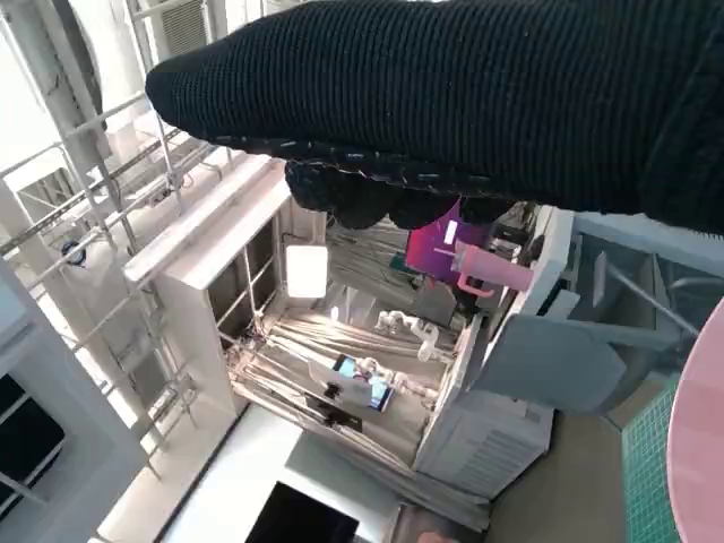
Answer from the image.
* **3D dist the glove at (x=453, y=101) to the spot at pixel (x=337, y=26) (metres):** 0.022
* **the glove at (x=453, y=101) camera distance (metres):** 0.065
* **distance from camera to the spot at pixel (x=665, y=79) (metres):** 0.053
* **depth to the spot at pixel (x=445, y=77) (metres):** 0.065
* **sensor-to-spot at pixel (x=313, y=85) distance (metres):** 0.071
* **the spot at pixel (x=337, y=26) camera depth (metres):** 0.069
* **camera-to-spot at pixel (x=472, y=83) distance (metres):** 0.064
